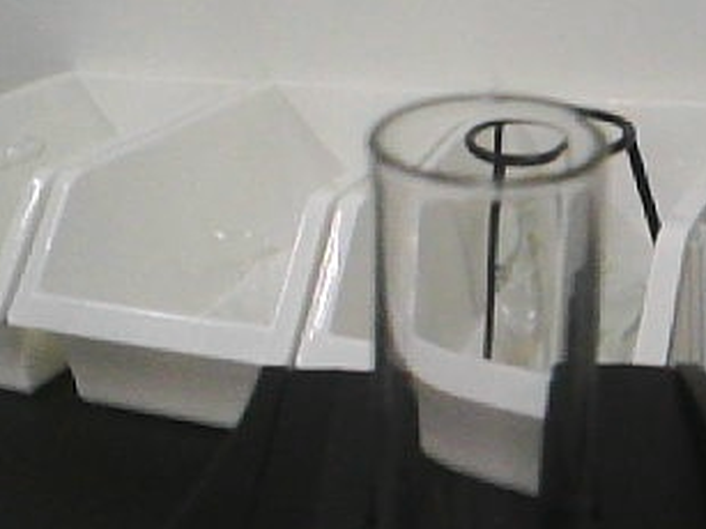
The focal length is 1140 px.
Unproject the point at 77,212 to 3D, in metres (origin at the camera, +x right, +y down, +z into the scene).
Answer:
(-0.133, -0.026, 0.577)

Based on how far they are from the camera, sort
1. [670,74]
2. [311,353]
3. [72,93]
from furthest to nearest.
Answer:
[72,93] → [670,74] → [311,353]

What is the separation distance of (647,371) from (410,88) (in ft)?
1.88

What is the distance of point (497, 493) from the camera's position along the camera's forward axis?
0.10 metres

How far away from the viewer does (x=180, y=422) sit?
562 mm

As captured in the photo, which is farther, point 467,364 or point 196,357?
point 196,357

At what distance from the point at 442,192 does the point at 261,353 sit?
396 mm

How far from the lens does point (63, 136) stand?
0.76 metres

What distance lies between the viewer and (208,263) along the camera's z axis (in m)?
0.65

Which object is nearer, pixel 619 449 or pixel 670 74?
pixel 619 449

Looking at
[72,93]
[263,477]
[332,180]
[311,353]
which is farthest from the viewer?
[72,93]

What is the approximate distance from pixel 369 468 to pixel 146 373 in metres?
0.47

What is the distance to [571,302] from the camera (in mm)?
103

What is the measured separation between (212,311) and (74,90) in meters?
0.23

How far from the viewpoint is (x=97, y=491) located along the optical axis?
51.9cm

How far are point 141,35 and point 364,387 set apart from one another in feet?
2.26

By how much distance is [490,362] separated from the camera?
0.11m

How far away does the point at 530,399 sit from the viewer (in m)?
0.10

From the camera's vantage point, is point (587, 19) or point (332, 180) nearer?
point (587, 19)

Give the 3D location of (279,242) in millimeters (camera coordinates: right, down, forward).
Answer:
(-44, -13, 707)

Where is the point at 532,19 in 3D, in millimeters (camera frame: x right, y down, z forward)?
(100, -136, 623)

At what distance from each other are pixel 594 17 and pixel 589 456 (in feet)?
1.77

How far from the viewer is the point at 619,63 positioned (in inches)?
23.91
